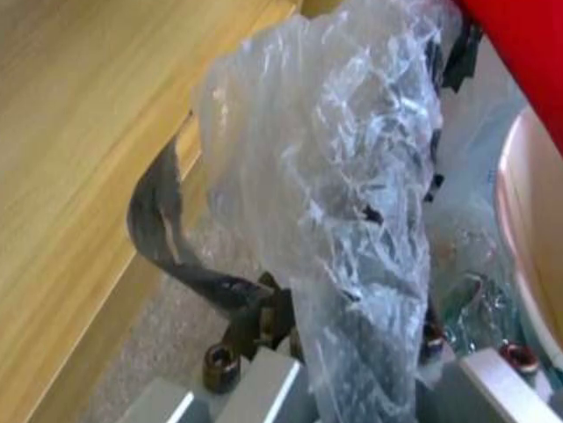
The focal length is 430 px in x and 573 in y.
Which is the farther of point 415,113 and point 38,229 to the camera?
point 38,229

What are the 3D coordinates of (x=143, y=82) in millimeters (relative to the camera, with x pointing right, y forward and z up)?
(-124, 396, 87)

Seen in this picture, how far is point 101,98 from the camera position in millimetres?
381

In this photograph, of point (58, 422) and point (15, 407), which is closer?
point (15, 407)

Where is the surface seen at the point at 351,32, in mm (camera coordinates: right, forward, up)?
(19, 117, 36)

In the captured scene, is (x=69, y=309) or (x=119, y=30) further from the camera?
(x=119, y=30)

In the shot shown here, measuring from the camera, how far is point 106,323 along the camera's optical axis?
332 mm

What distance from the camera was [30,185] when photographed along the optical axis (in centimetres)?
33.5

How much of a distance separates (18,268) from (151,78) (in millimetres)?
167

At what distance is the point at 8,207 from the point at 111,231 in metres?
0.07

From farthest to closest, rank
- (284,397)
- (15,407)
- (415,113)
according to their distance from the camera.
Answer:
(15,407) > (415,113) > (284,397)

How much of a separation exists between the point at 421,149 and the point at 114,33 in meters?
0.38

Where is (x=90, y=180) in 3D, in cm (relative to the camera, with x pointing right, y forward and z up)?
(-15.2, 34.7, 1.8)

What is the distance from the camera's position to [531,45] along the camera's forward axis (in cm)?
11.7

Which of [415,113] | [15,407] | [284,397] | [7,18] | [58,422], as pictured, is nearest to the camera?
[284,397]

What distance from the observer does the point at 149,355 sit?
388 mm

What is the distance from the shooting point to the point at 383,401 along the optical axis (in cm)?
9.7

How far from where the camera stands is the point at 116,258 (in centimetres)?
32.7

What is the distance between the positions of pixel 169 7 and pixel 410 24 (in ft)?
1.23

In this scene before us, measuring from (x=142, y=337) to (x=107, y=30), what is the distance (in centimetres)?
21.7

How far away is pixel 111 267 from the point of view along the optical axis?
1.061ft

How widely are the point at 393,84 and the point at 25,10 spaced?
1.346ft

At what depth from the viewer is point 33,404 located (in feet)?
0.91
